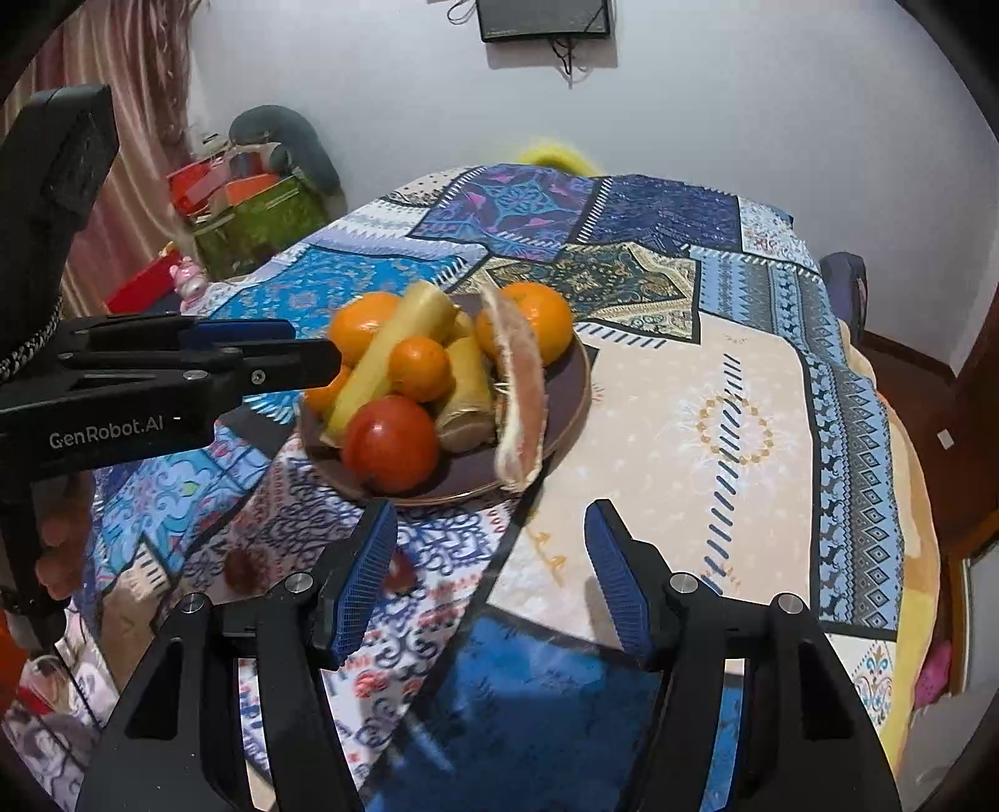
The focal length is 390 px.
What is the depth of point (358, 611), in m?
0.08
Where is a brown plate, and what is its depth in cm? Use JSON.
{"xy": [466, 475], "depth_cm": 19.8}
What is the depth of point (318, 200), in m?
1.37
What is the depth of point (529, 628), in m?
0.15
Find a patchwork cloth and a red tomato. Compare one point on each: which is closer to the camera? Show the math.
Patchwork cloth: at (740, 438), depth: about 20.1 cm
Red tomato: at (390, 443), depth: about 17.5 cm
Compare the depths: 17.5 < 20.1
Closer to the camera: red tomato
